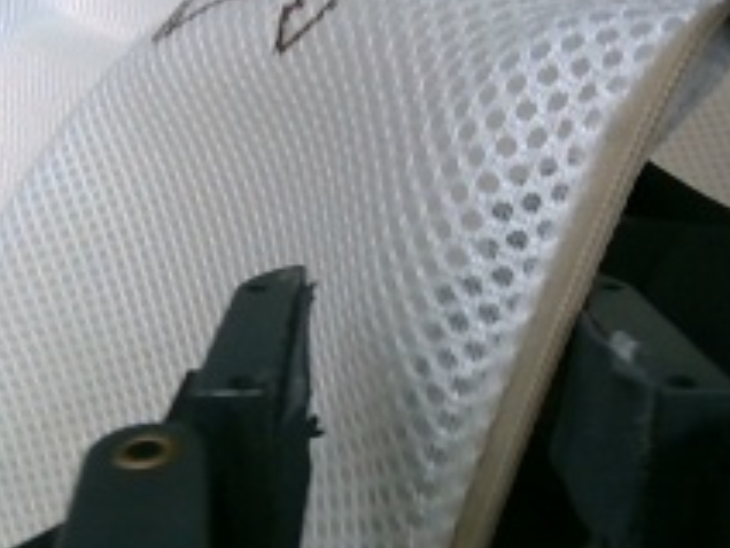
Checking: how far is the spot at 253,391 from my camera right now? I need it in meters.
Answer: roughly 0.075 m
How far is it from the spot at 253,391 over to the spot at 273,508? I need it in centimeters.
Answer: roughly 1.2 cm
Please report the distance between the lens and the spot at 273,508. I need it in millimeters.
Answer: roughly 75 mm
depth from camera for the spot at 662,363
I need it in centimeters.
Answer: roughly 7.6 cm
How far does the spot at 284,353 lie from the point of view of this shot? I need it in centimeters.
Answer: roughly 8.3 cm
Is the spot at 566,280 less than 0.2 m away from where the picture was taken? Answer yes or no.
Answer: yes
